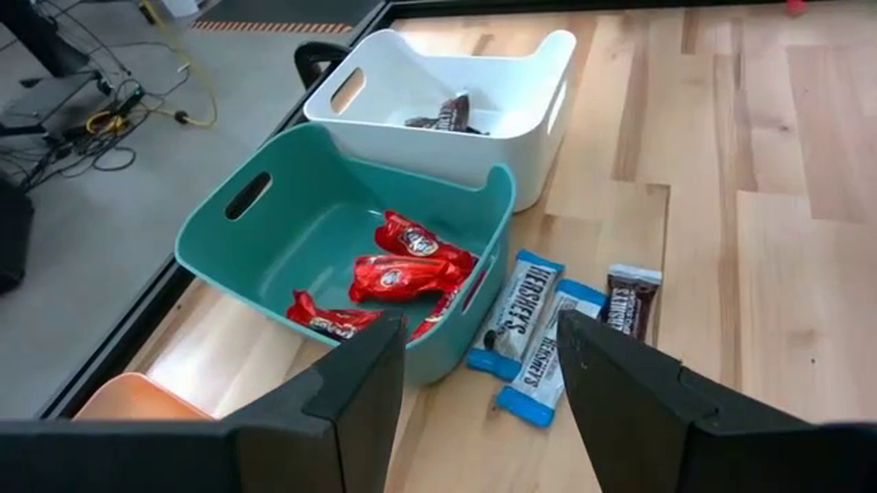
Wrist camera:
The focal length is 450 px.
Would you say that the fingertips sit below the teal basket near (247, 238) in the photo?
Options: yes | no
yes
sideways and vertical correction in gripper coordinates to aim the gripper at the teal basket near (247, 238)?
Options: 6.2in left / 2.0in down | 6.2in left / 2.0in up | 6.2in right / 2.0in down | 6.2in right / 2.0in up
6.2in left / 2.0in down
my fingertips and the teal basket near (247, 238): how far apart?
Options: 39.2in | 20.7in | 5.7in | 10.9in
10.9in
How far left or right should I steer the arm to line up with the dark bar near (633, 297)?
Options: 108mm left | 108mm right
108mm right
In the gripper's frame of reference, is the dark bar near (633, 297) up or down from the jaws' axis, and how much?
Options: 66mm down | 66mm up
66mm down
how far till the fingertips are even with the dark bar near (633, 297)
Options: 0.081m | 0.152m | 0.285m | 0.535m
0.152m
